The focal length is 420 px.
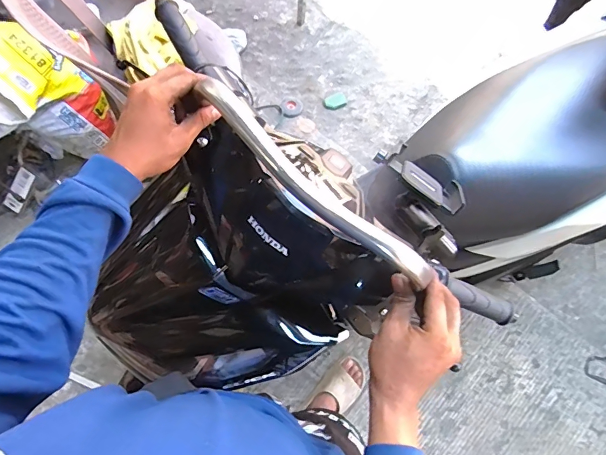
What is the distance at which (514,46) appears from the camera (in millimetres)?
1811

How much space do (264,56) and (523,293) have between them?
135.7 cm

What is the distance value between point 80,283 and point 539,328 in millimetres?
1538

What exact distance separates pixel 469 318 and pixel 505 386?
0.250 m

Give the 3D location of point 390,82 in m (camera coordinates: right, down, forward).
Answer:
(0.352, -0.583, 1.760)

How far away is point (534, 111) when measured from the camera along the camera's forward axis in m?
0.889

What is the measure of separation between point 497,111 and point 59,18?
1564 millimetres

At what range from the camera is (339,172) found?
0.561m

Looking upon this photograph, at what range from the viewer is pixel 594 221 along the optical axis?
0.885m

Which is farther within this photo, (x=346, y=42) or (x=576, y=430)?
(x=346, y=42)

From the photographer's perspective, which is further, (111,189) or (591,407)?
(591,407)

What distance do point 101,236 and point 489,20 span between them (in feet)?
6.474

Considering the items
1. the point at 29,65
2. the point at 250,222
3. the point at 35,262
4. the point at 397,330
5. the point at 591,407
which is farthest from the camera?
the point at 591,407

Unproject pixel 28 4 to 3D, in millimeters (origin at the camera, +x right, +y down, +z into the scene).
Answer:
(-657, -532, 1005)

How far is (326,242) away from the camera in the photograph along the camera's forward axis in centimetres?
49.8

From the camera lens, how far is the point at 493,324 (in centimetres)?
149.4

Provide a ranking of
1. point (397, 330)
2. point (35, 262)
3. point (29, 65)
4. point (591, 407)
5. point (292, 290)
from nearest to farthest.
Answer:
point (35, 262) → point (397, 330) → point (292, 290) → point (29, 65) → point (591, 407)

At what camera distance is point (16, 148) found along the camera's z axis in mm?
1532

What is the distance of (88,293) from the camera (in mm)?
440

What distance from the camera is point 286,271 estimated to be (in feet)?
1.803

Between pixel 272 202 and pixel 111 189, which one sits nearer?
pixel 111 189

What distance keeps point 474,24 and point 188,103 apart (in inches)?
69.98

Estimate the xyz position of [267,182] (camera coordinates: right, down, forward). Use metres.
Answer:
(-0.042, -0.051, 0.486)
